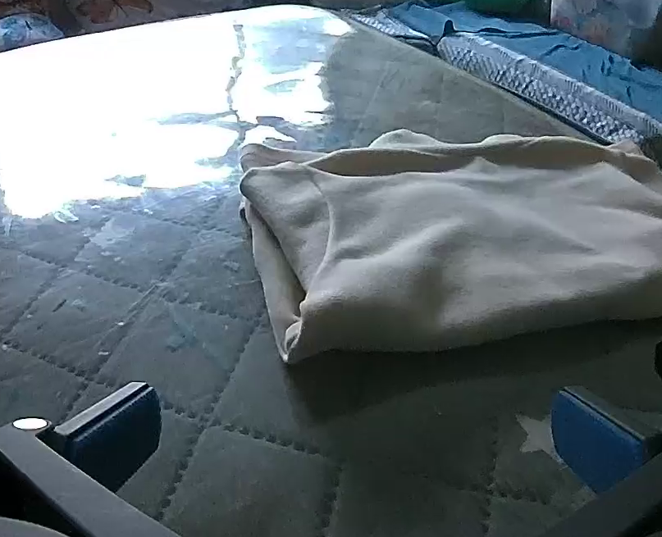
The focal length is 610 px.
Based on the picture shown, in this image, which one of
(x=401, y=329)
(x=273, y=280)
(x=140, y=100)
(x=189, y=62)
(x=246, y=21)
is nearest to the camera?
(x=401, y=329)

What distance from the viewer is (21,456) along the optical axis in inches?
3.44

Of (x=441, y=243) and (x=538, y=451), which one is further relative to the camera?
(x=441, y=243)

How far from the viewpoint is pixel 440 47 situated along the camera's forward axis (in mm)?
1775

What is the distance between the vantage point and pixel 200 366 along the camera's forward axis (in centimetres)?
23.6

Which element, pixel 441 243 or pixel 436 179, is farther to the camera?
pixel 436 179

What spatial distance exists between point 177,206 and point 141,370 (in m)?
0.123

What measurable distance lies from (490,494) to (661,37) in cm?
203.7

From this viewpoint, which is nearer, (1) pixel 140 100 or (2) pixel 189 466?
(2) pixel 189 466

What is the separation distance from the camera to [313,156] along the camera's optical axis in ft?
1.182

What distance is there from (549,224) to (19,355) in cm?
25.8

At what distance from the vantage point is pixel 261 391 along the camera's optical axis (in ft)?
0.748

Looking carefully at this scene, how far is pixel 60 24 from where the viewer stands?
160.9cm

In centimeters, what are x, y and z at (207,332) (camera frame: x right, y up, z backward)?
(-5.1, -2.7, -25.0)

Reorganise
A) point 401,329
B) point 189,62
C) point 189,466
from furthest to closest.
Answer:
point 189,62, point 401,329, point 189,466

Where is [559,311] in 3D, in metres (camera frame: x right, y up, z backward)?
(0.100, -0.019, -0.253)

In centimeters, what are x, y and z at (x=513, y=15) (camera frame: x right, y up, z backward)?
(66.5, 92.3, -202.3)

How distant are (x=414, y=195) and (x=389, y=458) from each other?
0.144 meters

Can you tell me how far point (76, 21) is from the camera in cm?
162.2

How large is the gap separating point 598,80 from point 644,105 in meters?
0.171

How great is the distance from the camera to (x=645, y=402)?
0.768 ft

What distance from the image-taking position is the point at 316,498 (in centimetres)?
19.3

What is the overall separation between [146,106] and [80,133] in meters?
0.061
